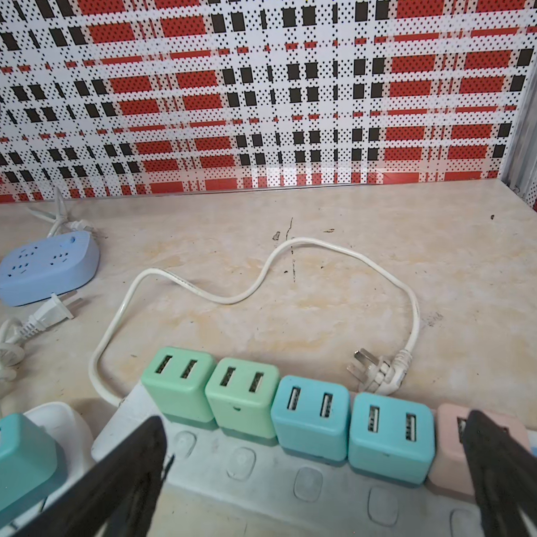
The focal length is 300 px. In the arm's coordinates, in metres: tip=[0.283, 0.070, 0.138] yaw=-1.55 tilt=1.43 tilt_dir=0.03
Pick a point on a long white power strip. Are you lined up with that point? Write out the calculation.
Long white power strip: at (294, 483)
Spot straight below the gripper: below the picture
Offset right in the picture ≈ -0.014 m
Offset up in the picture ≈ 0.025 m
Picture right, in the arm's axes = (cos(yaw), sin(yaw)) = (cos(-1.55), sin(-1.55)) = (0.021, -1.000)
Picture up, in the arm's axes = (-sin(yaw), cos(yaw)) = (1.000, 0.021)
Move = offset right * picture right + offset up * picture up = -0.014 * (0.021, -1.000) + 0.025 * (1.000, 0.021) = (0.025, 0.015) m
New position = tip + move = (0.283, 0.070) + (0.025, 0.015) = (0.308, 0.085) m
Length of the move = sqrt(0.025^2 + 0.015^2) = 0.029 m
Lined up (within 0.02 m)? 0.029 >= 0.02, so no
